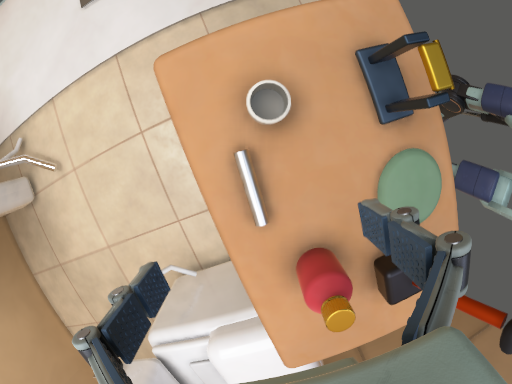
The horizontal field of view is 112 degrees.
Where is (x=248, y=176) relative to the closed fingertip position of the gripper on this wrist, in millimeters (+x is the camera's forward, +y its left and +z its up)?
(160, 11, 58)

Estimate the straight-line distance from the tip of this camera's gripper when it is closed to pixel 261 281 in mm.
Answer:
236

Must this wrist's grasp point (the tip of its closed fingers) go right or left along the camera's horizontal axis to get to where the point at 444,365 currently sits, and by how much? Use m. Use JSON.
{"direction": "right", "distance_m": 0.028}

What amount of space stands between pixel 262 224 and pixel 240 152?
0.319 feet

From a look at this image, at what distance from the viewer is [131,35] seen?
3.234ft

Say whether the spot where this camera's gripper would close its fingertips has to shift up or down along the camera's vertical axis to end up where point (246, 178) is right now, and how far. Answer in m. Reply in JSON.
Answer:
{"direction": "up", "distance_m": 0.055}

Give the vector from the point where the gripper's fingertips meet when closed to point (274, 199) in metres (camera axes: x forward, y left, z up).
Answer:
(0.187, -0.023, 0.028)

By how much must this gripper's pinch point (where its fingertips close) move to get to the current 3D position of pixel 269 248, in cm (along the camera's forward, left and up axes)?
(20.3, -1.7, -4.3)

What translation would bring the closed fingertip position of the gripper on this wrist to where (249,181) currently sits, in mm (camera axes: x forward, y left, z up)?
(162, 10, 51)

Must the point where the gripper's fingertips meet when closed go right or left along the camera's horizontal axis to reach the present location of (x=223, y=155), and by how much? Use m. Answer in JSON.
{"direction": "left", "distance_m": 0.045}

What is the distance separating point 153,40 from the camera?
3.321 feet

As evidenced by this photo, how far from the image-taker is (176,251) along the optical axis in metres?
1.233

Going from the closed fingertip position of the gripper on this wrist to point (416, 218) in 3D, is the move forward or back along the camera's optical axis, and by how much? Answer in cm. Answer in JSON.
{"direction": "back", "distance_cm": 5.1}

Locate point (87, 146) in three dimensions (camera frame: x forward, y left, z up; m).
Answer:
(1.115, 0.844, 0.228)

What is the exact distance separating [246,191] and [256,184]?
0.016 metres

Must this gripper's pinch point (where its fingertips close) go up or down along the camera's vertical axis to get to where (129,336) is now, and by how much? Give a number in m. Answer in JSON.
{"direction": "down", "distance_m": 0.036}

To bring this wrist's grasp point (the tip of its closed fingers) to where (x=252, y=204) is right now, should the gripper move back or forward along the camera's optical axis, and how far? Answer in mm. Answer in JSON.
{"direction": "forward", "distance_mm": 169}

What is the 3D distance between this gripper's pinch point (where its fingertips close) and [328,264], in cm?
18.0

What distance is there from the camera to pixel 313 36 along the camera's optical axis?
30.5cm

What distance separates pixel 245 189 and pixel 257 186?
0.052 ft
